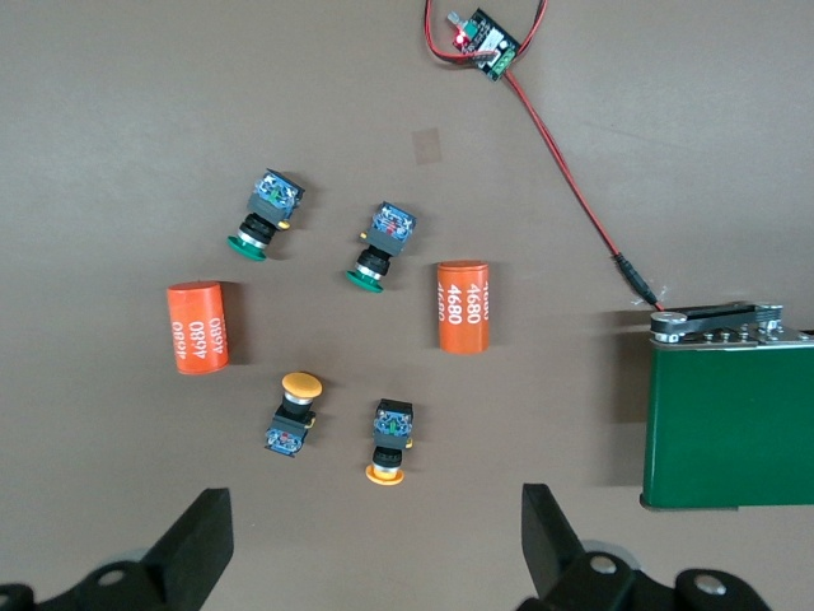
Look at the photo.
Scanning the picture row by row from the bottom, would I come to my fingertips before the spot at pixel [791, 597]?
no

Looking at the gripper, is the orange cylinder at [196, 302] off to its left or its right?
left

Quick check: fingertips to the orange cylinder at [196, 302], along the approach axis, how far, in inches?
11.3 in

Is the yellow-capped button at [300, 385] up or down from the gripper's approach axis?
down

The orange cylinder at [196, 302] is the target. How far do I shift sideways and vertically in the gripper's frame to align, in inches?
left by 7.3 in / up by 1.8 in

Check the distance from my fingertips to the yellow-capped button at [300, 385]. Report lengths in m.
0.327 m

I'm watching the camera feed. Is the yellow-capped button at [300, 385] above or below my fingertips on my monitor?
above

